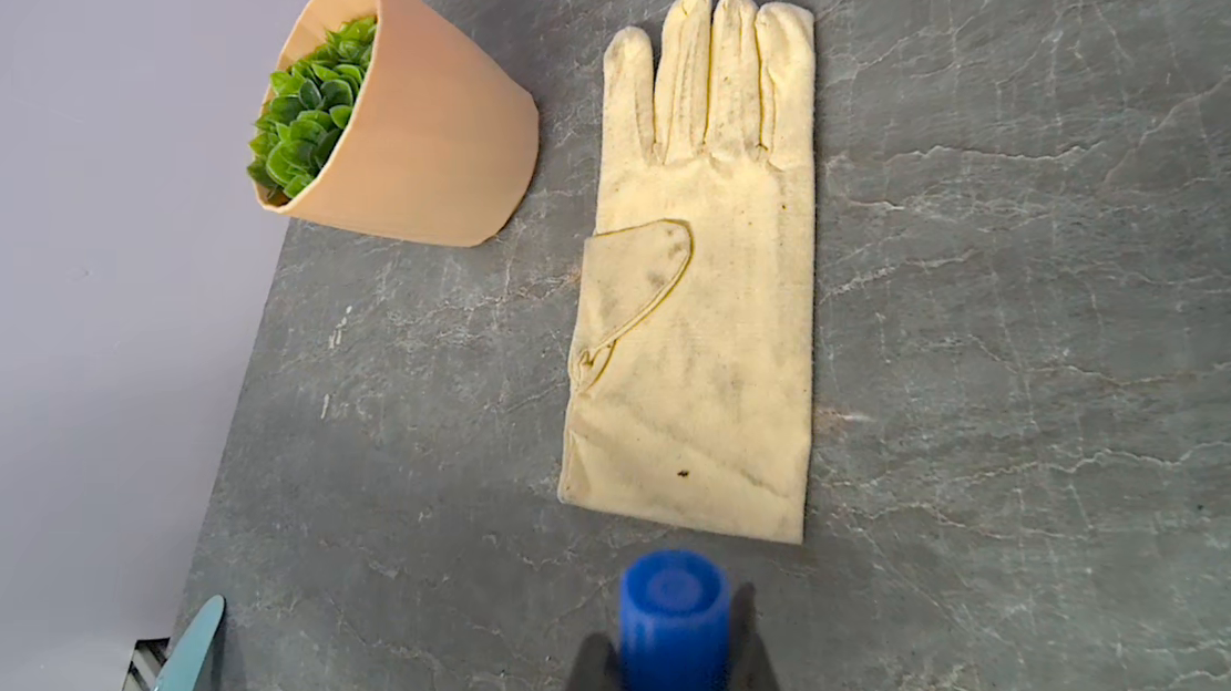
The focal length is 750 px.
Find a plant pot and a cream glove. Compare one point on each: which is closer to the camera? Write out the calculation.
Plant pot: at (426, 175), depth ≈ 40.1 cm
Cream glove: at (691, 346), depth ≈ 34.0 cm
Depths: 34.0 < 40.1
Closer: cream glove
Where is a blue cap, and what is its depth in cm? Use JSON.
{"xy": [677, 595], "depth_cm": 8.3}
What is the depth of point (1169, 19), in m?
0.25
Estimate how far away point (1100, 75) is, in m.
0.26
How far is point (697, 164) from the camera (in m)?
0.36
